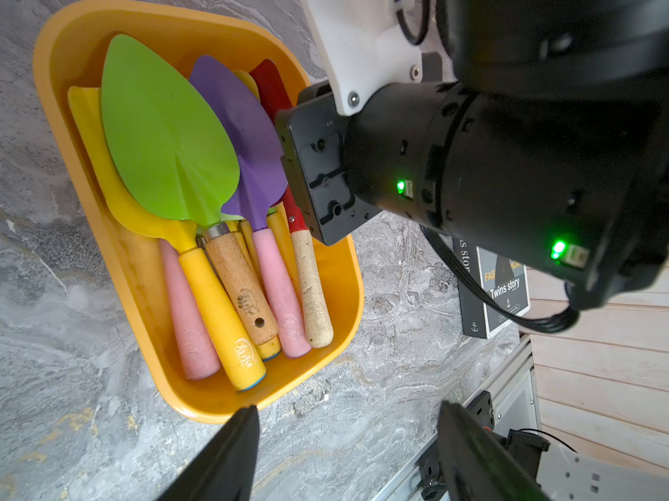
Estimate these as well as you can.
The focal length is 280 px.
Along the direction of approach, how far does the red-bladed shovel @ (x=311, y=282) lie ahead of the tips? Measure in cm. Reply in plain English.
Only counting the approach direction, the red-bladed shovel @ (x=311, y=282) is forward of the fingertip plane by 13.0 centimetres.
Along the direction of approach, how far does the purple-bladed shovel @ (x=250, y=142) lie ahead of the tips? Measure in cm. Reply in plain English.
Only counting the approach direction, the purple-bladed shovel @ (x=250, y=142) is forward of the fingertip plane by 15.0 centimetres.
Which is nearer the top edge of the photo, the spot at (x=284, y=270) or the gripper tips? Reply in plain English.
The spot at (x=284, y=270) is closer to the top edge than the gripper tips.
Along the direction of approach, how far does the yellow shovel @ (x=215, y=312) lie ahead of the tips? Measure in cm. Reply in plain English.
Only counting the approach direction, the yellow shovel @ (x=215, y=312) is forward of the fingertip plane by 9.3 centimetres.
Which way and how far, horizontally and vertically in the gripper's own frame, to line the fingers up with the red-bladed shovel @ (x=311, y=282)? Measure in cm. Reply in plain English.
In the gripper's own frame, pointing the fingers straight at the red-bladed shovel @ (x=311, y=282) calls for a shift of 3.0 centimetres to the left and 3.2 centimetres down.
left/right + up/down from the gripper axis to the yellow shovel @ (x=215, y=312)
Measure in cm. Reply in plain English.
To center the yellow shovel @ (x=215, y=312) on the tool axis, the gripper moves 9.1 centimetres to the left and 3.1 centimetres down.
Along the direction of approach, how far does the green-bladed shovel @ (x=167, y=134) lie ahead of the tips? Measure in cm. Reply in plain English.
Only counting the approach direction, the green-bladed shovel @ (x=167, y=134) is forward of the fingertip plane by 11.9 centimetres.
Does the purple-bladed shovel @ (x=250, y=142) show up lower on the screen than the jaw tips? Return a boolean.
False.
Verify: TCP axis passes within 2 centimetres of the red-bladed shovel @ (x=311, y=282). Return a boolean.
False
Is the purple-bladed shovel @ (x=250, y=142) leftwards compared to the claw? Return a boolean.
True
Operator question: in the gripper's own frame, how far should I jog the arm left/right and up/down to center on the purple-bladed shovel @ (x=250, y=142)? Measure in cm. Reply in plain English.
To line the gripper up with the purple-bladed shovel @ (x=250, y=142) in its own frame, it should move 6.9 centimetres to the left and 6.5 centimetres up.
